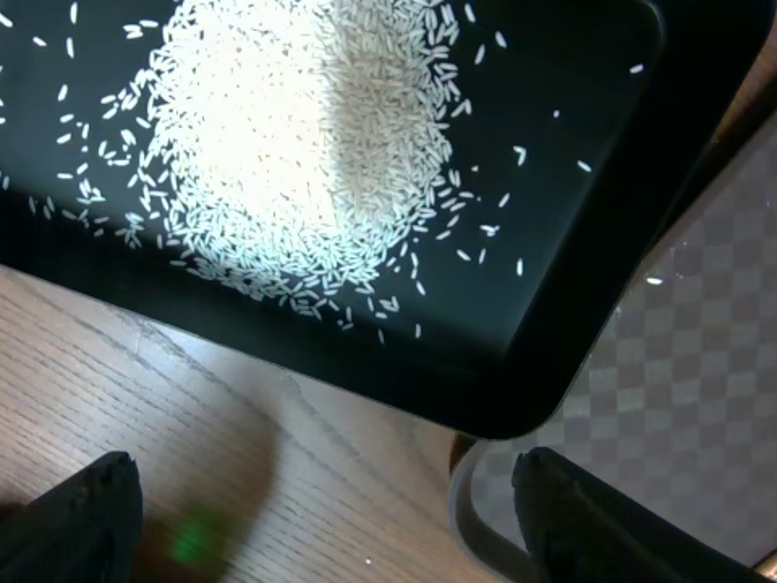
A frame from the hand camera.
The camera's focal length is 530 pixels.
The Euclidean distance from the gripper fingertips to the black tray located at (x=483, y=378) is 16.1 centimeters.
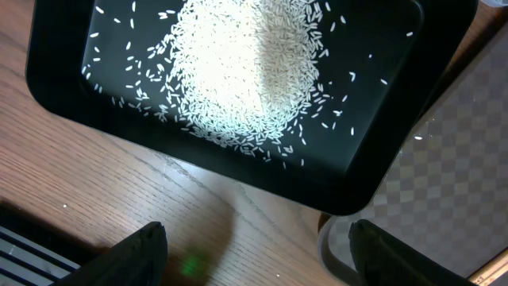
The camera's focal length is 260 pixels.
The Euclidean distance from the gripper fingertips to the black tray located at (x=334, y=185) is 16.1 centimeters.
